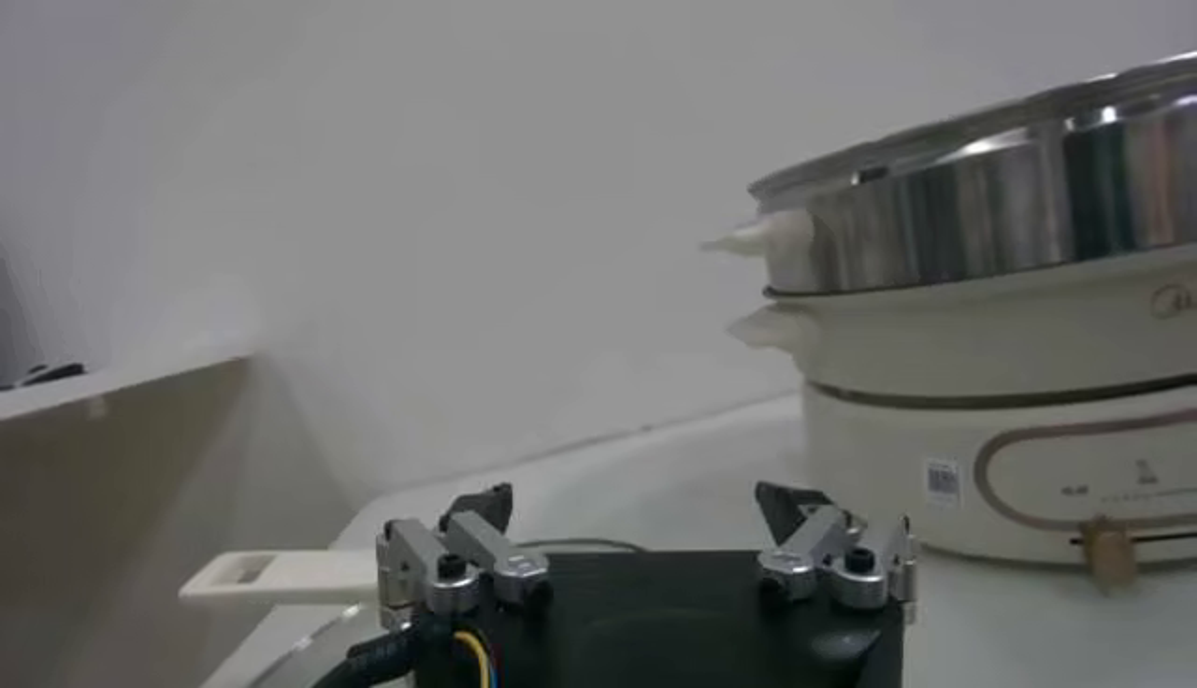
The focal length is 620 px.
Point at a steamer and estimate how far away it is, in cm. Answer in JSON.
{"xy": [1010, 206], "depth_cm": 26.8}
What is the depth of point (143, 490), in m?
0.744
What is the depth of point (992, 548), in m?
0.304
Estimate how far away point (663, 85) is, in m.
0.664
